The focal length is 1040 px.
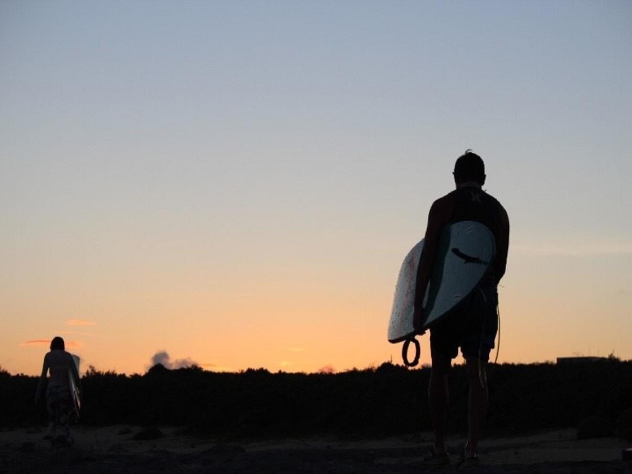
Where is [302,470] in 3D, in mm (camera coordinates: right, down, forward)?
(-91, 1515, 6742)

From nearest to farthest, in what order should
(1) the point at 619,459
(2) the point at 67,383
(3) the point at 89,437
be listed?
(1) the point at 619,459
(2) the point at 67,383
(3) the point at 89,437

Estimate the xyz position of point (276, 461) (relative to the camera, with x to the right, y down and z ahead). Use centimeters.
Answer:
(-28, 162, 747)

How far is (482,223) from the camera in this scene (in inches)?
280

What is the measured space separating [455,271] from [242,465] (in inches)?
77.0

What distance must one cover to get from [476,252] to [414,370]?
33.2ft

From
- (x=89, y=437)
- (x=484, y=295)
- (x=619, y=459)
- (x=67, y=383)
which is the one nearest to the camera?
(x=484, y=295)

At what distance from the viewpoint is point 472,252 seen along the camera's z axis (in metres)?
7.02

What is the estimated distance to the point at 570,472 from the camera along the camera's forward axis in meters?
6.60

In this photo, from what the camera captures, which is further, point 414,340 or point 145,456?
point 145,456

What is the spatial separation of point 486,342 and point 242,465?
1.85m

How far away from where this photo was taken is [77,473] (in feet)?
22.5

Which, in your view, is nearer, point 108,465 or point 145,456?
point 108,465

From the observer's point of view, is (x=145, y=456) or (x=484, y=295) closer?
(x=484, y=295)

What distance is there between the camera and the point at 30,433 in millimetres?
18658

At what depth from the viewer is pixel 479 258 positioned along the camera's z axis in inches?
275

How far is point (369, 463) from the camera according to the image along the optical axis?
25.5 ft

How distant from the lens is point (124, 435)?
17298mm

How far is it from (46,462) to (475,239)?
3.61 meters

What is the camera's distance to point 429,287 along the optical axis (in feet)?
23.5

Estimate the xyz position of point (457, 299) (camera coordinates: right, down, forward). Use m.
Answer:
(0.94, 0.41, 6.83)

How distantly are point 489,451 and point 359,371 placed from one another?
814 cm

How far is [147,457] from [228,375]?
10850mm
